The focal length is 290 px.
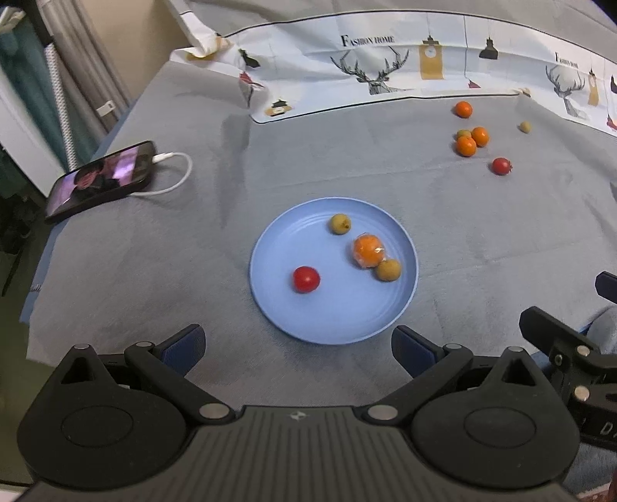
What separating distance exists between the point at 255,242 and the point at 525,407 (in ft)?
1.153

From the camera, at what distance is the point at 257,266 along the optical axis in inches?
13.63

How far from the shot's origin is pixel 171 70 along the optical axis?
0.340 meters

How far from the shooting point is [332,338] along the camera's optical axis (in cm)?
30.1

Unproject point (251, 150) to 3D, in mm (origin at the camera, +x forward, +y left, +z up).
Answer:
(498, 91, 198)

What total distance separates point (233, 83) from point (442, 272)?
438 millimetres

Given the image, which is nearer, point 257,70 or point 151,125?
point 151,125

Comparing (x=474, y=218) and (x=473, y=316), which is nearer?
(x=473, y=316)

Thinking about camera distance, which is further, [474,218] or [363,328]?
[474,218]

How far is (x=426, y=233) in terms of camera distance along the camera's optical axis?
0.367 m

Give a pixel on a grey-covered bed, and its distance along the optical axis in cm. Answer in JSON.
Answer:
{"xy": [154, 270], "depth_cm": 25.2}

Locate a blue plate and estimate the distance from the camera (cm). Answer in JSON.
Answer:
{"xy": [270, 309], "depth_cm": 31.8}

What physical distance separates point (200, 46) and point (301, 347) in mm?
519

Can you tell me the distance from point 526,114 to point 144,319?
0.804 m

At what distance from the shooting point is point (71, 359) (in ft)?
0.229

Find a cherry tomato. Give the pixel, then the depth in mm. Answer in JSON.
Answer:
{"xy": [305, 279], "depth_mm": 326}

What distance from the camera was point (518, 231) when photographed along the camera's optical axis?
13.40 inches

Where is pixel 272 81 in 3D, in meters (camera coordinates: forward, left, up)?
(0.579, 0.068, 0.415)

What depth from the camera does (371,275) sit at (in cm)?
33.9

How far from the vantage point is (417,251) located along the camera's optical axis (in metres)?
0.356
